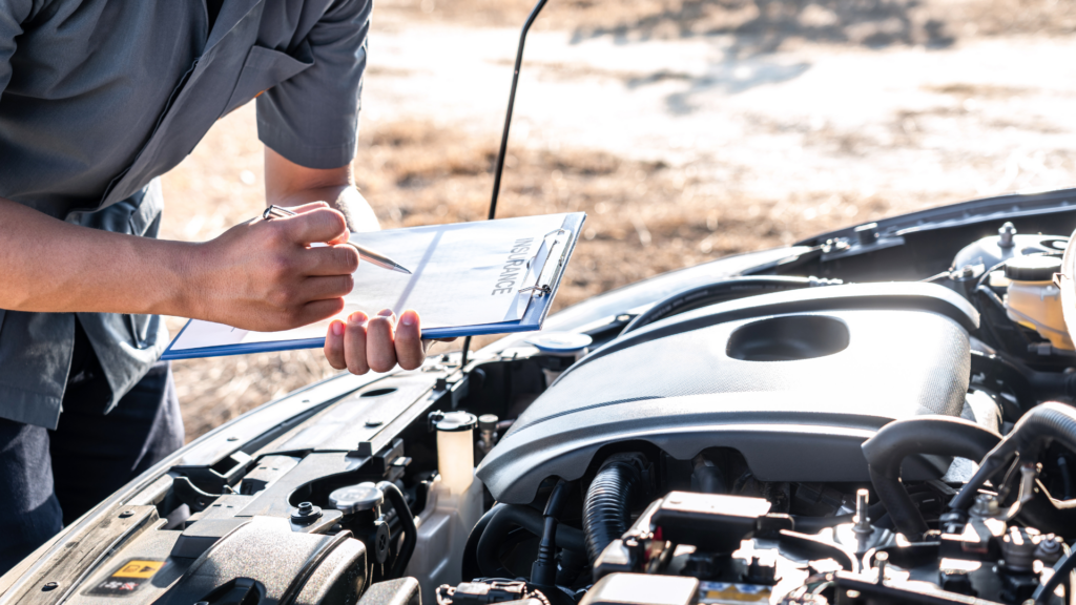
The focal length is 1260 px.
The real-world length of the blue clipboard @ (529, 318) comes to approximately 30.3 centimetres.
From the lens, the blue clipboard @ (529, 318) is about 87.0 centimetres away.
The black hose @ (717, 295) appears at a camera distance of 123.3 centimetres.
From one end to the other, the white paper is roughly 32.0 centimetres.
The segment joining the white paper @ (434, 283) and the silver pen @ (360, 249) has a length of 7.0 centimetres.
